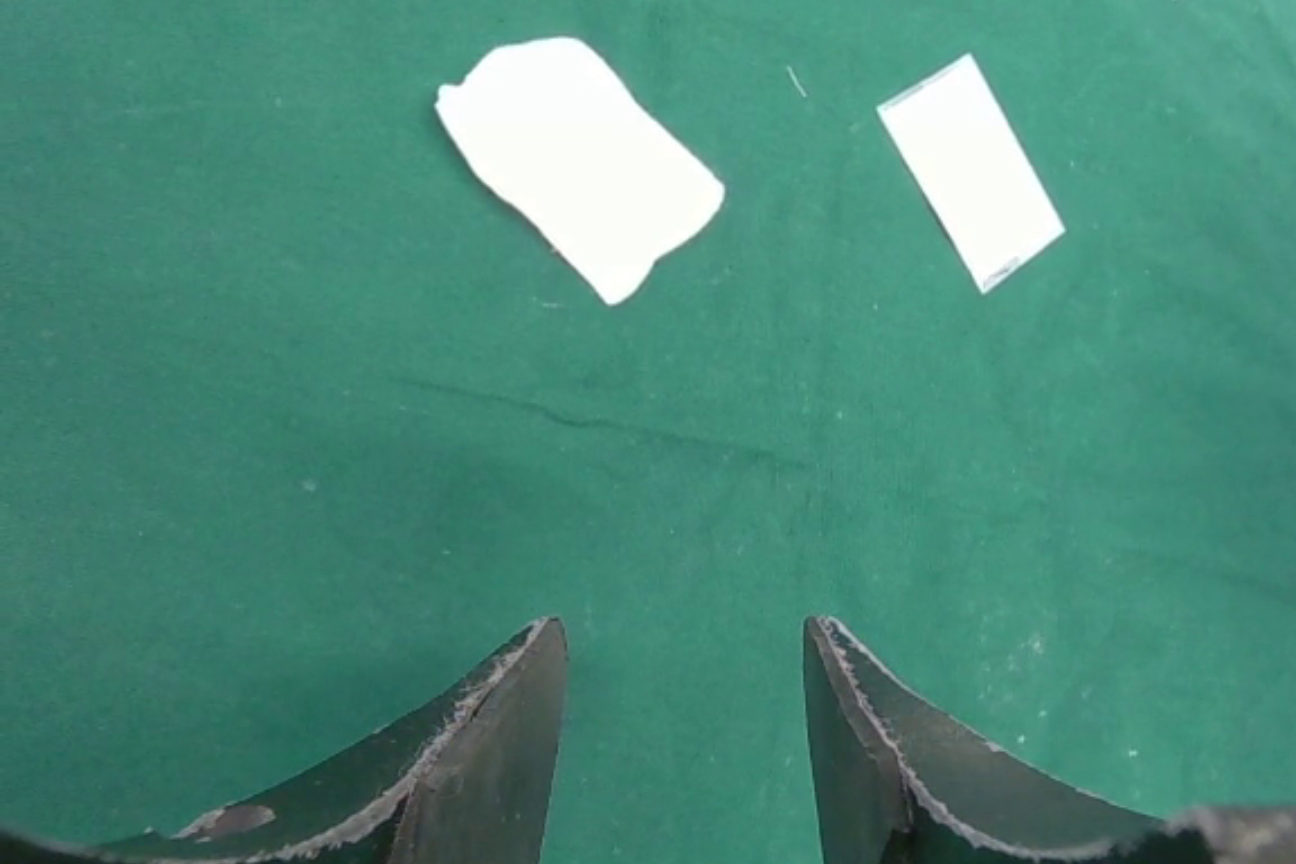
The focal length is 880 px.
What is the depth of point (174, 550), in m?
0.18
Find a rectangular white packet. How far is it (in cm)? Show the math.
Position in the image: (970, 172)
Endpoints: (922, 81), (1027, 262)
Span in the image = √((1027 − 922)² + (262 − 81)²) = 209 px
Physical span ≈ 7.2 cm
Distance = focal length × physical span ÷ span in the image = 880 × 7.2 ÷ 209 = 30.3 cm
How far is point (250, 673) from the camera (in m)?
0.18
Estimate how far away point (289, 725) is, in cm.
18.7
